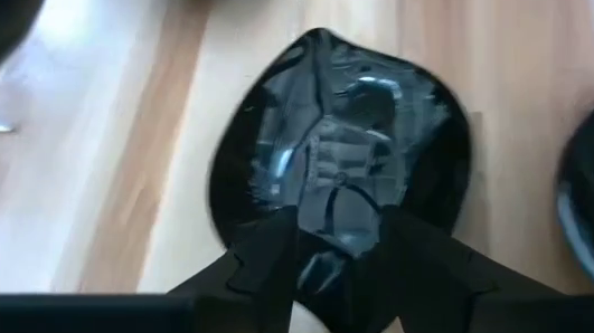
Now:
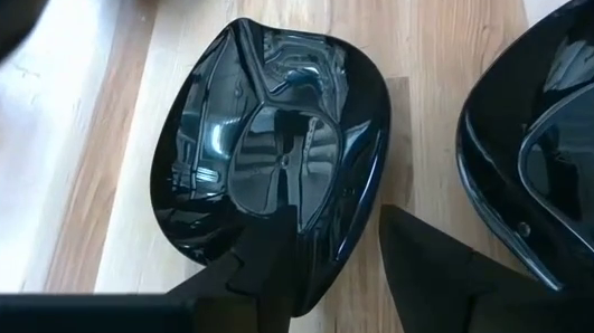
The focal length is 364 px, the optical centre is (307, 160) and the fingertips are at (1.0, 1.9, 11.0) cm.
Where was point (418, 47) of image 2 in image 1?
[494, 84]
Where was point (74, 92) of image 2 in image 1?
[112, 91]
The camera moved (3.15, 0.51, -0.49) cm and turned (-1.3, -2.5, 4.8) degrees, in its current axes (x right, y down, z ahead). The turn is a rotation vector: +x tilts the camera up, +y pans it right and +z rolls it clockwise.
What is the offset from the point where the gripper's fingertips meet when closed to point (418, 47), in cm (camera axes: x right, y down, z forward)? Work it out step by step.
Match in image 1: (494, 84)
Lens distortion: small
With the camera's turn undone = (494, 84) rotated by (1.3, 2.5, -4.8) degrees = (508, 57)
Parallax in x = 508 - 418 = 90 px
Pixels from centre = 508 - 307 = 201 px
Depth = (focal length · move right - pixels from centre · move ahead) / parallax = (364 · 3.15 - 201 · (-0.49)) / 90 = (1146.6 - (-98.49)) / 90 = 1245.09 / 90 = 13.8 cm
Right of the camera = (x - centre x) · depth / focal length = (418 - 307) · 13.8 / 364 = 4.2 cm
Down from the camera = (y - centre y) · depth / focal length = (47 - 160) · 13.8 / 364 = -4.3 cm
Offset = (right, down, depth) - fingertips = (4.2, -4.3, 13.8) - (1.0, 1.9, 11.0) = (3.2, -6.2, 2.8) cm
Between the fingers? no
